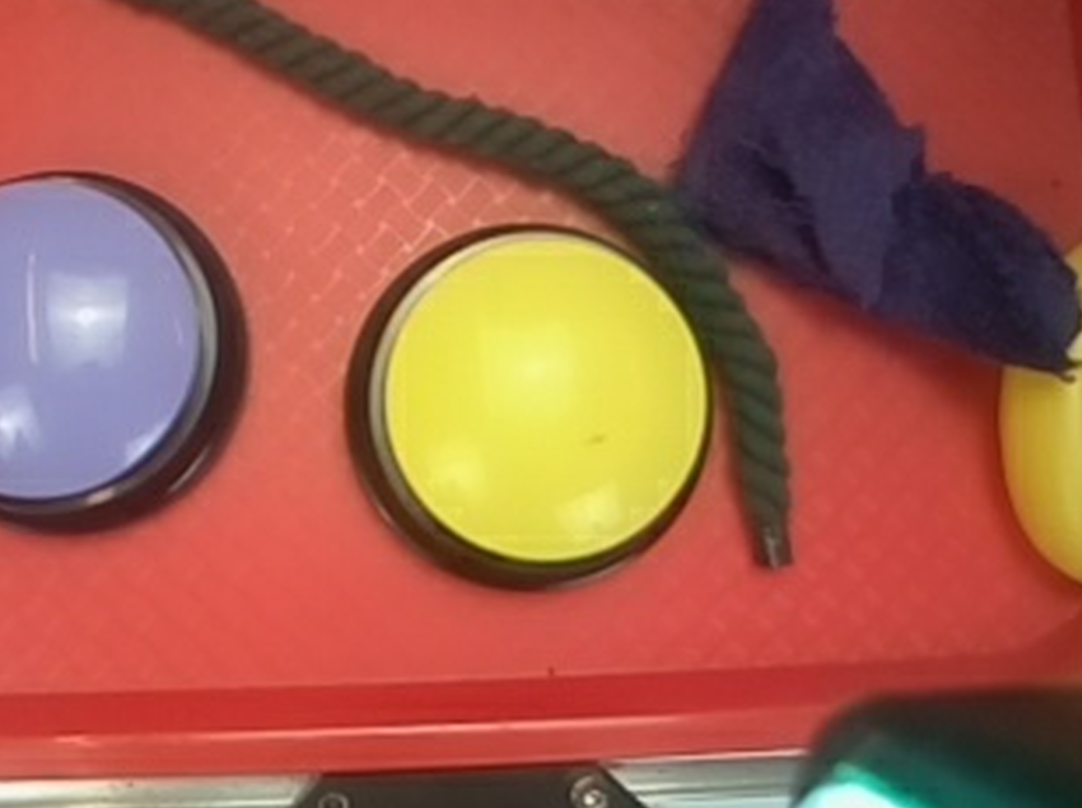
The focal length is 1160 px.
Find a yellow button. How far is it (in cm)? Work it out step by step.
Pixel: (541, 404)
Opposite edges: (369, 487), (688, 327)
Span in the image = √((688 − 369)² + (487 − 327)²) = 357 px
Actual span ≈ 8.0 cm
Depth = focal length × actual span ÷ span in the image = 1160 × 8.0 ÷ 357 = 26.0 cm
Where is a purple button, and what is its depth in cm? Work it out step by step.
Pixel: (54, 341)
Opposite edges: (59, 176), (59, 526)
Span in the image = 526 − 176 = 350 px
Actual span ≈ 8.0 cm
Depth = focal length × actual span ÷ span in the image = 1160 × 8.0 ÷ 350 = 26.5 cm
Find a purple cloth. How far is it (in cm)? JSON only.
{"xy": [856, 194], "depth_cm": 26.6}
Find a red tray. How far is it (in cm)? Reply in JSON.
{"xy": [362, 662], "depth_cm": 28.9}
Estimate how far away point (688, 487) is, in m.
0.266
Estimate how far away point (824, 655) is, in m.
0.289
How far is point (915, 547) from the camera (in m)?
0.290
